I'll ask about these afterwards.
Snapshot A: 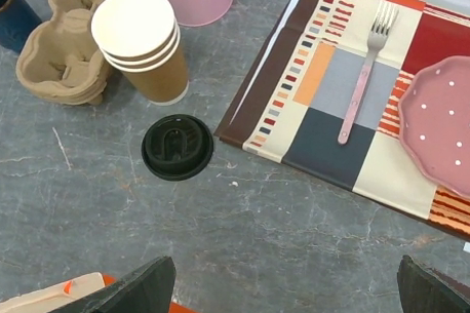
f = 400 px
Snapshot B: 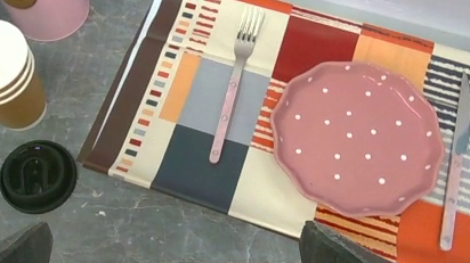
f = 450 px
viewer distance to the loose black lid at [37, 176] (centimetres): 51
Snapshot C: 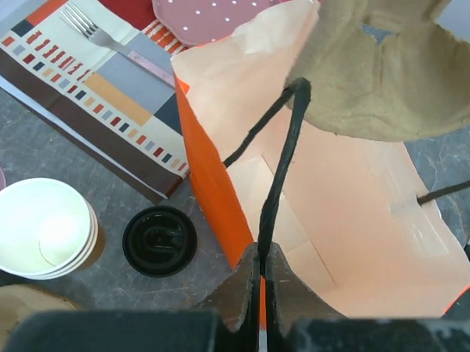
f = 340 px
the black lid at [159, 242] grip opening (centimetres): 9
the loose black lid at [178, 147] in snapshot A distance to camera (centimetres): 49
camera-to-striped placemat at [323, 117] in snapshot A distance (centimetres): 51
